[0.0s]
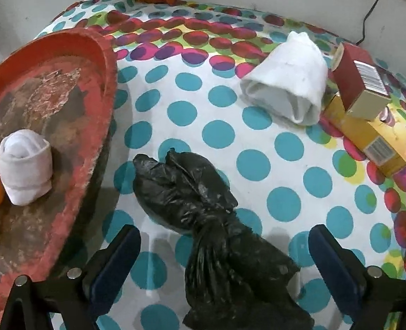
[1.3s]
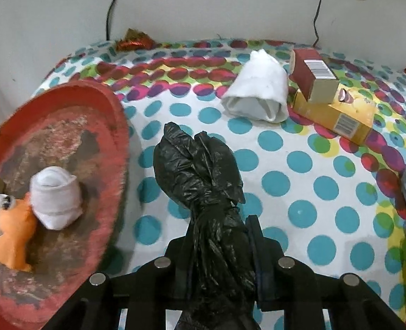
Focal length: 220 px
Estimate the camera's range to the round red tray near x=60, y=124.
25.8 cm
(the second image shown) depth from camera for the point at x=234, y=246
8.9 cm
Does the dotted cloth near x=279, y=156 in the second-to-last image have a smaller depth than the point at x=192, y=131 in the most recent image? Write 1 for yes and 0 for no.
1
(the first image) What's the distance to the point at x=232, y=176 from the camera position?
14.7 cm
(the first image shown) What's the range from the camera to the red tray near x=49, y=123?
17.4 cm
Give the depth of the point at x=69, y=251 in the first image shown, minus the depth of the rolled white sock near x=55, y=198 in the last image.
-2.7 cm
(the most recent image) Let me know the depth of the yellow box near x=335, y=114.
18.0 cm
